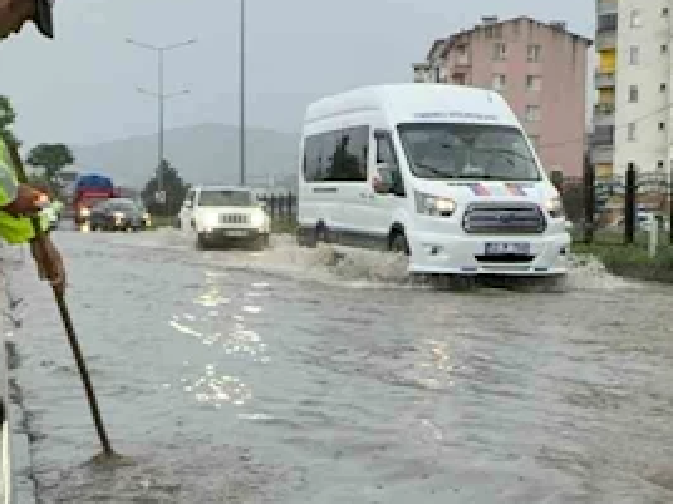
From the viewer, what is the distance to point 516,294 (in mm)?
15990

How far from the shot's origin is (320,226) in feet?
70.5

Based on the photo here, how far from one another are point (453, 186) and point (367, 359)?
7751mm

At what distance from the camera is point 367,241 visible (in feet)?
62.8

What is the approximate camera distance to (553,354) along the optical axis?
988cm

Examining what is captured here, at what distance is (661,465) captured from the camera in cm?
589

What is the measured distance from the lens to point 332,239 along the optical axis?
2092cm

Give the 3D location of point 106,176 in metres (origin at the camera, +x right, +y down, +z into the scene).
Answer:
(-9.64, -3.16, 62.63)

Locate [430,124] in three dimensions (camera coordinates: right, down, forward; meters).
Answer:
(1.19, -1.61, 18.41)

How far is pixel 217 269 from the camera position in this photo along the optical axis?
2135 cm

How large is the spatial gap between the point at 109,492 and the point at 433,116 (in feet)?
44.0

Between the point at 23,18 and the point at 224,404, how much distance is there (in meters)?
3.96

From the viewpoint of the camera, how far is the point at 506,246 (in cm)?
1657

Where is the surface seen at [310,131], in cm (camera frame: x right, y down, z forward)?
(-39, -187, 2286)

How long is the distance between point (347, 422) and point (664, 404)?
1.73 m

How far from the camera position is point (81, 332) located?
11538 mm
